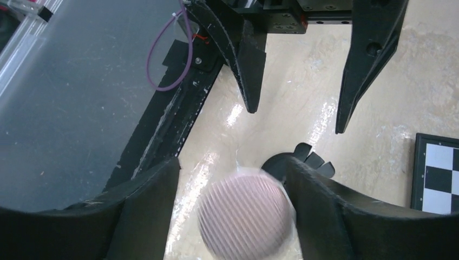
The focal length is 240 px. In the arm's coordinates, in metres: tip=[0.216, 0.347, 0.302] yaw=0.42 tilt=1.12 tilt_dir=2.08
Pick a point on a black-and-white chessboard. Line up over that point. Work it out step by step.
Black-and-white chessboard: at (435, 173)
Where the gripper would land: (259, 194)
Gap right in the picture ≈ 0.275 m
Gap up in the picture ≈ 0.029 m
Picture right, in the arm's axes = (cos(yaw), sin(yaw)) = (cos(0.42), sin(0.42)) = (0.913, 0.408)
Picture up, in the arm's axes = (-sin(yaw), cos(yaw)) = (-0.408, 0.913)
Move = gap right * picture right + gap up * picture up = 0.275 * (0.913, 0.408) + 0.029 * (-0.408, 0.913) = (0.239, 0.139) m
Target = tip + move = (0.216, 0.347) + (0.239, 0.139) = (0.455, 0.486) m
Length of the move = sqrt(0.239^2 + 0.139^2) = 0.276 m
Lined up already (within 0.02 m)? 0.276 >= 0.02, so no
